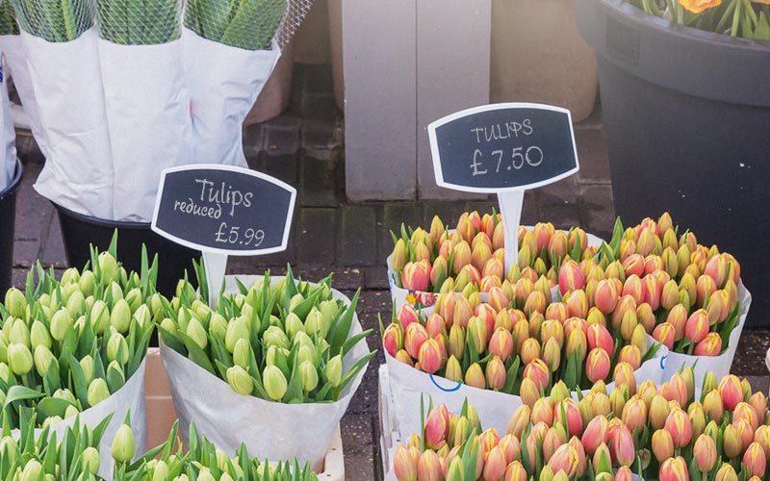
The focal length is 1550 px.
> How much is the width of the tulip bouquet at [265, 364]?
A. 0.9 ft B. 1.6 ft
A
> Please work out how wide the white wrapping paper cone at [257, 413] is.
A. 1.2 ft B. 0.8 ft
B
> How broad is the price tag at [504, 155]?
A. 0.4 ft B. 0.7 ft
B
